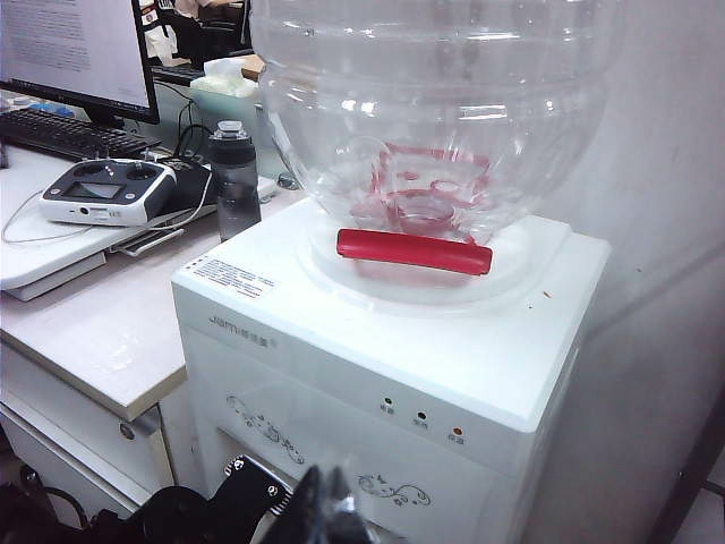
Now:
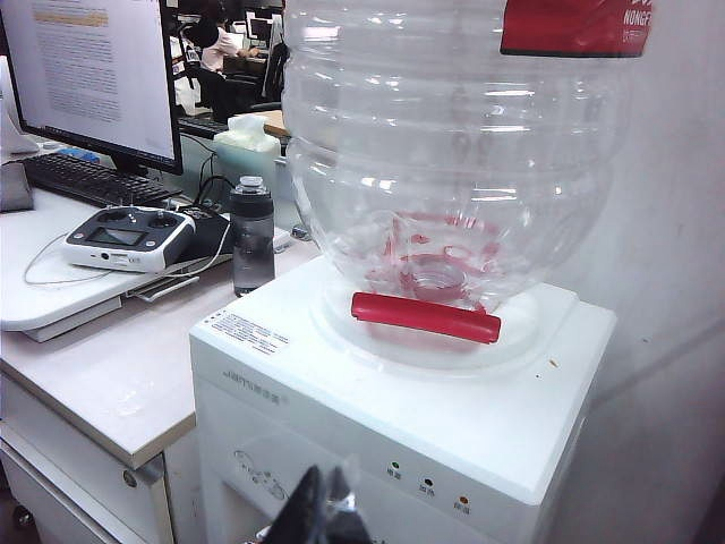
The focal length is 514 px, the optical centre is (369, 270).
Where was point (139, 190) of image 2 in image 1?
[116, 143]
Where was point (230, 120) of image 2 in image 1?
[206, 65]
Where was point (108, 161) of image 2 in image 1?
[82, 114]
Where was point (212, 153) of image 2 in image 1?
[189, 101]
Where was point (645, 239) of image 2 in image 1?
[640, 165]
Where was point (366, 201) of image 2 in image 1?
[347, 127]
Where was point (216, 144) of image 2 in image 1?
[193, 91]
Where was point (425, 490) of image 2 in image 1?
[418, 423]
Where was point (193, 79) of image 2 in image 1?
[167, 27]
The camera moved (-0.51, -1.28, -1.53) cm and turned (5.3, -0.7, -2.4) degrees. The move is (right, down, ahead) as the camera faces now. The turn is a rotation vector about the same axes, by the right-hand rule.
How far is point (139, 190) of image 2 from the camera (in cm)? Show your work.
In image 1: (116, 143)
Lens distortion: small
Corrected for the turn = (116, 143) rotated by (-5.3, 0.7, 2.4) degrees = (133, 183)
Parallax in y = 183 - 190 = -7 px, too small to triangulate
Estimated depth ≈ 108.3 cm
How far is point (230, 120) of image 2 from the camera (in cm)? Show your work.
In image 1: (206, 65)
Lens distortion: small
Corrected for the turn = (206, 65) rotated by (-5.3, 0.7, 2.4) degrees = (225, 113)
Parallax in y = 113 - 120 = -7 px, too small to triangulate
Estimated depth ≈ 123.5 cm
